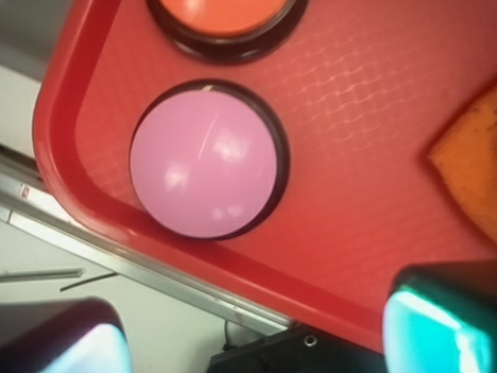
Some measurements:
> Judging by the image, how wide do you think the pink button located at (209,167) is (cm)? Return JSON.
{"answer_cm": 7.5}
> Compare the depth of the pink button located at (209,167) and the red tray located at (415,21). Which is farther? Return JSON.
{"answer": "red tray"}
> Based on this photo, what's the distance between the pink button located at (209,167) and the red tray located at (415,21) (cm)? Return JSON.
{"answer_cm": 13.9}
